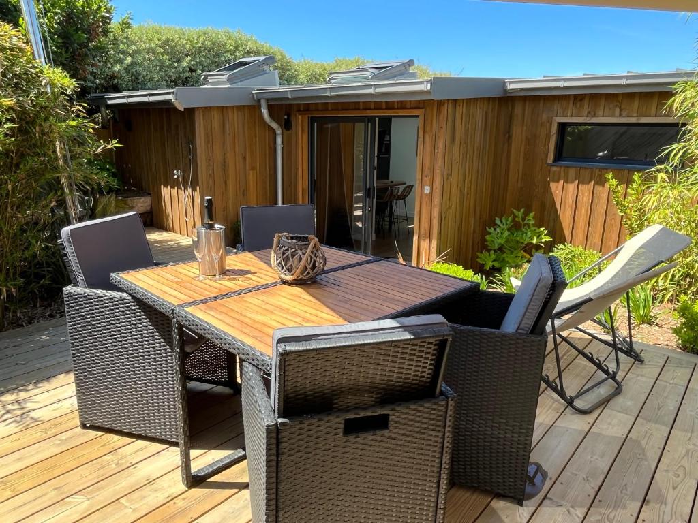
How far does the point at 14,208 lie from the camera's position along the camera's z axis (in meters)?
3.58

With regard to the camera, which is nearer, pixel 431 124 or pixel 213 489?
pixel 213 489

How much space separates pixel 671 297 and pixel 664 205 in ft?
2.67

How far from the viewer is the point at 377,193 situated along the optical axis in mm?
7305

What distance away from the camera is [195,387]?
2922mm

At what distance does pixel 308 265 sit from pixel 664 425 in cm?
208

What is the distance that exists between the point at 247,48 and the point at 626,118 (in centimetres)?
1709

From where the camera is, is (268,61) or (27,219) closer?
(27,219)

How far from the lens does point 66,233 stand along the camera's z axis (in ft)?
7.70

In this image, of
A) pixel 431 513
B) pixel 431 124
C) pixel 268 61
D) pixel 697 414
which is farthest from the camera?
pixel 268 61

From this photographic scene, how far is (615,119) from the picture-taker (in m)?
4.98

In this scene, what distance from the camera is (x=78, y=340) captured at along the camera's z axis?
2.36 m

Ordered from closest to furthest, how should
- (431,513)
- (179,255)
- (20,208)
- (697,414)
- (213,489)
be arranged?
(431,513)
(213,489)
(697,414)
(20,208)
(179,255)

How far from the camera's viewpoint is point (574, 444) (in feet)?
7.98

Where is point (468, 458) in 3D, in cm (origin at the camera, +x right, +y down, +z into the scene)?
(49, 81, 203)

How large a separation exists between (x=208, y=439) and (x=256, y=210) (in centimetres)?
161

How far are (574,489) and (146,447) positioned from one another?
6.40 feet

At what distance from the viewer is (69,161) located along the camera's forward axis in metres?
3.84

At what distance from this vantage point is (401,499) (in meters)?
1.54

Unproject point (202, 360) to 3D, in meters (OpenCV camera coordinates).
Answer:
(-0.86, 0.58, 2.88)

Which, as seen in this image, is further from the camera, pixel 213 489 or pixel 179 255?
pixel 179 255

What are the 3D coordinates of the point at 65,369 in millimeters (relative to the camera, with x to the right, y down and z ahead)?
(-1788, 681, 3102)

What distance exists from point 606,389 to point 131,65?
15.3m
